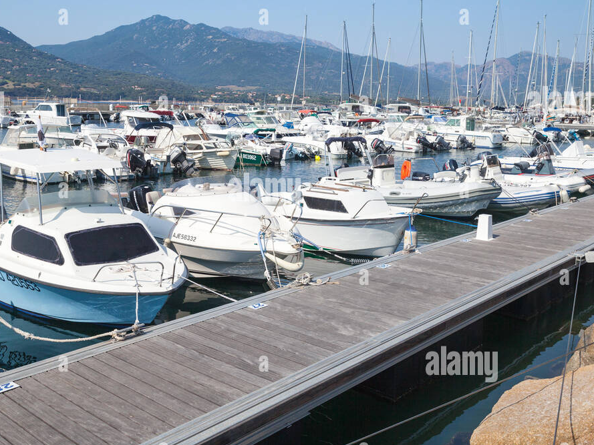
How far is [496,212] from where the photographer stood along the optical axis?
2511cm

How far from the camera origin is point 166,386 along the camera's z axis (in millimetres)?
7167

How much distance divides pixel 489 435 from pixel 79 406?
15.9ft

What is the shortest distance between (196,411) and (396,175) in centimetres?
2901

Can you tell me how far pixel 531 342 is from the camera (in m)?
13.3

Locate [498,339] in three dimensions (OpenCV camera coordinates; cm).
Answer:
(426, 249, 1319)

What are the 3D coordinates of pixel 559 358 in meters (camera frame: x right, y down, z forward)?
(5.13, 2.67, 12.29)

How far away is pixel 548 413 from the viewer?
765 centimetres

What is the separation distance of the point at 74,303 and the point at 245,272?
16.0 ft

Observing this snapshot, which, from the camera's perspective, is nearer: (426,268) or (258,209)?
(426,268)

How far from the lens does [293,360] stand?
314 inches

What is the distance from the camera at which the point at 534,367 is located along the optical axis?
10830mm

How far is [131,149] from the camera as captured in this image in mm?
33429

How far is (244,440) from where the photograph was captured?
6477 mm

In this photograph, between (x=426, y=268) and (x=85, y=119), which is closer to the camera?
(x=426, y=268)

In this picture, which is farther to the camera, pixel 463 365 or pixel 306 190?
pixel 306 190

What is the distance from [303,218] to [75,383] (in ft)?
35.9

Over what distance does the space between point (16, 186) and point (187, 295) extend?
20.5 meters

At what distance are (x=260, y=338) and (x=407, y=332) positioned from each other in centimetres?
217

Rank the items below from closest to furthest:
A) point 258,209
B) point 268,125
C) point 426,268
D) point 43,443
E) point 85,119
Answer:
point 43,443, point 426,268, point 258,209, point 268,125, point 85,119

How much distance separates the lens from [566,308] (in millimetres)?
15472

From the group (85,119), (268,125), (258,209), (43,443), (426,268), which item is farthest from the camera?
(85,119)

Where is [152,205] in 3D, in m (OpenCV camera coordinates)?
(-4.05, -0.47, 16.87)
